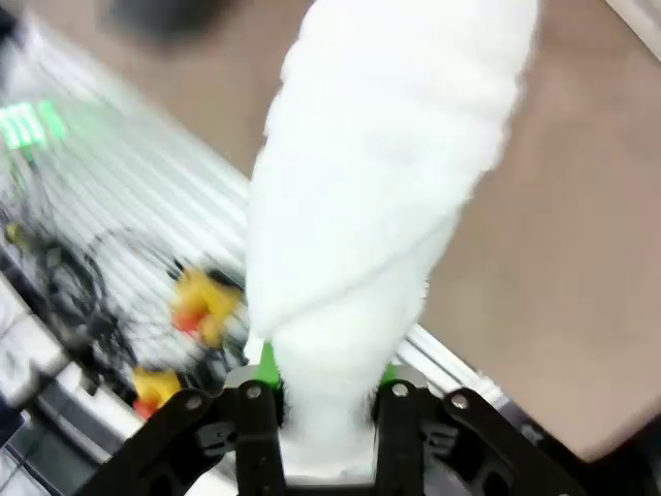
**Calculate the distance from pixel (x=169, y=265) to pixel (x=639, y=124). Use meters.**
0.590 m

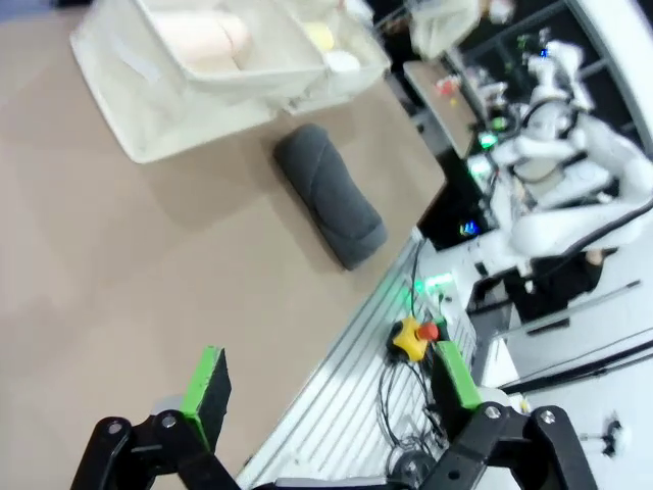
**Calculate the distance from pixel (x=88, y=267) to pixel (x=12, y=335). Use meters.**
0.097 m

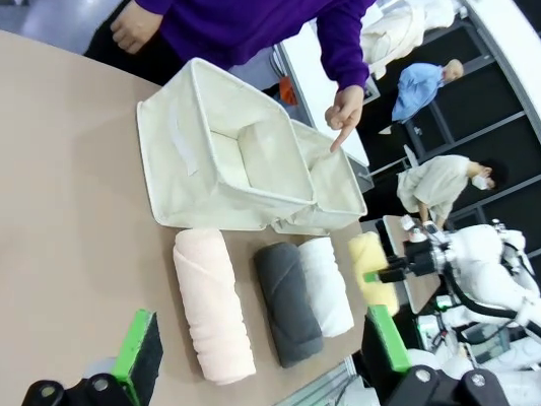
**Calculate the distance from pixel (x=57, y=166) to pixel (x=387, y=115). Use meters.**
3.750 m

